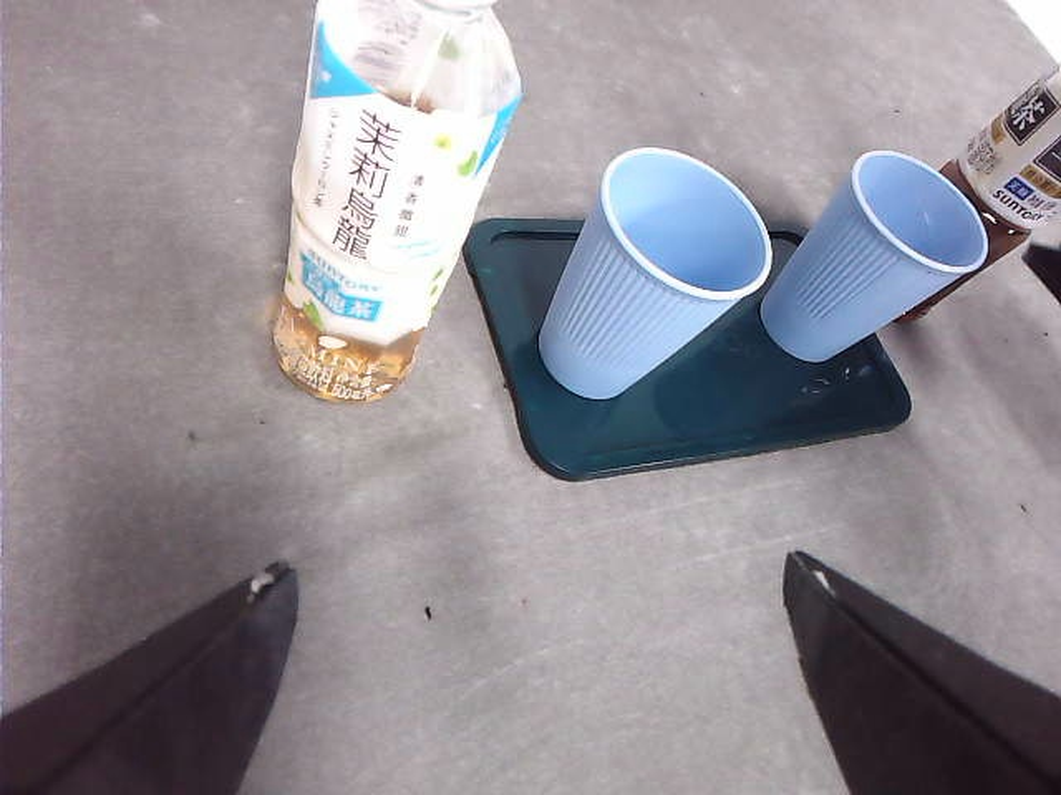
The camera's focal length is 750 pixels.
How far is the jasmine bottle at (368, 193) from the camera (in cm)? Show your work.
True span ≈ 6.3 cm
Edge pixels: (292, 183), (476, 209)
Span in the image = √((476 - 292)² + (209 - 183)²) = 186 px
Depth = focal length · true span / span in the image = 750 · 6.3 / 186 = 25.4 cm
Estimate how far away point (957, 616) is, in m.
0.417
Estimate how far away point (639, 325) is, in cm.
33.0
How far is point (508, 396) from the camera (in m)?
0.383
